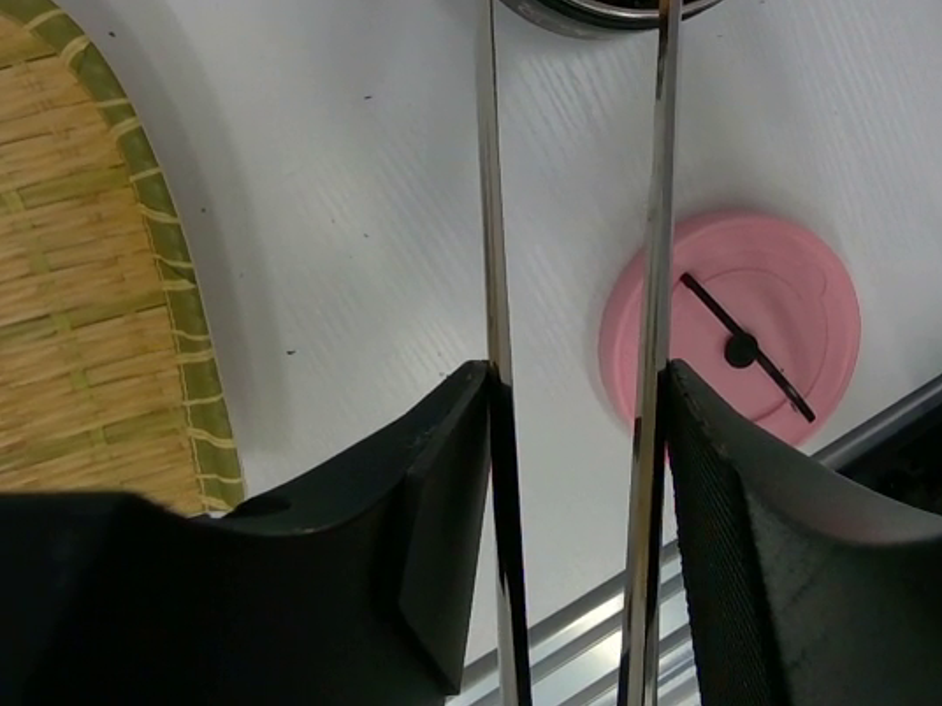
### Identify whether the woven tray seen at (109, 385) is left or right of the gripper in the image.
Left

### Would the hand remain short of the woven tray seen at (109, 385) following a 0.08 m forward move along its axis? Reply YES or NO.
NO

